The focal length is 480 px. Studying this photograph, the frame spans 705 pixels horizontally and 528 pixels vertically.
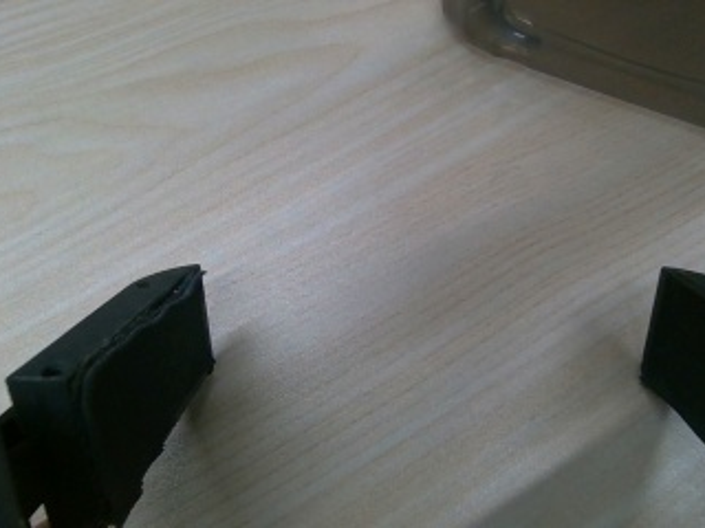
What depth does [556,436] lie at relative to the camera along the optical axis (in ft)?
0.303

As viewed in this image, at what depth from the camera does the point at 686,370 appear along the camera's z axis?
0.075 meters

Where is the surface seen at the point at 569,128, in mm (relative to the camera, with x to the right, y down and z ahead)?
(59, -37, 126)

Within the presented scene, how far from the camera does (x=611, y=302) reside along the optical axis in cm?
10.4

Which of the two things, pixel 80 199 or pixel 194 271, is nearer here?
pixel 194 271

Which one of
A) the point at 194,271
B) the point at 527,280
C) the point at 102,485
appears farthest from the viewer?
the point at 527,280

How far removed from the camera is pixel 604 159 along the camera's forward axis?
12.1cm

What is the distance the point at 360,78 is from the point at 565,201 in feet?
0.220

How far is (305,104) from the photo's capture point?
0.441 feet

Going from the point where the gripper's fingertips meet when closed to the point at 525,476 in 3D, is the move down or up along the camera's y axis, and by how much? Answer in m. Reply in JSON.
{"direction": "down", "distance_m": 0.033}

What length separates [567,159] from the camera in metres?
0.121

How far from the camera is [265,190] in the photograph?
12.3cm

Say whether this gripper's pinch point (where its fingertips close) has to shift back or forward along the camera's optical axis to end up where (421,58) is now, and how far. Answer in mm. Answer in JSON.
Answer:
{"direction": "forward", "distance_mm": 28}

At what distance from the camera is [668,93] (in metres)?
0.129

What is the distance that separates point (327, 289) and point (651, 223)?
0.263 feet

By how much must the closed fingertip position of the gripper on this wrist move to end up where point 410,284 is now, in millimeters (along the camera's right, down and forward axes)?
(-4, -3, -4)

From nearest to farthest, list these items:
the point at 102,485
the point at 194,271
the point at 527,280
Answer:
the point at 102,485 < the point at 194,271 < the point at 527,280

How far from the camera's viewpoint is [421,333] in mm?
104

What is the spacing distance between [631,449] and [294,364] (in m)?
0.070

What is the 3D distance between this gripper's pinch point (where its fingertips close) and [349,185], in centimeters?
3.4

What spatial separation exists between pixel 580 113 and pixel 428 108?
0.138 feet

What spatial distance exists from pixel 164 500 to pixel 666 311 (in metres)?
0.098

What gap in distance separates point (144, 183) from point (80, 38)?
0.063 metres

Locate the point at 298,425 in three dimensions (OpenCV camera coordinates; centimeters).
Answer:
(-1.1, 3.3, 9.7)

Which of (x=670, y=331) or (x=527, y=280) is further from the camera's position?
(x=527, y=280)

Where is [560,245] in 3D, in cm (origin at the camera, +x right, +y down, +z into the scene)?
(5.0, -0.4, 11.1)

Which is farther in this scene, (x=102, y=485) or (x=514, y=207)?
(x=514, y=207)
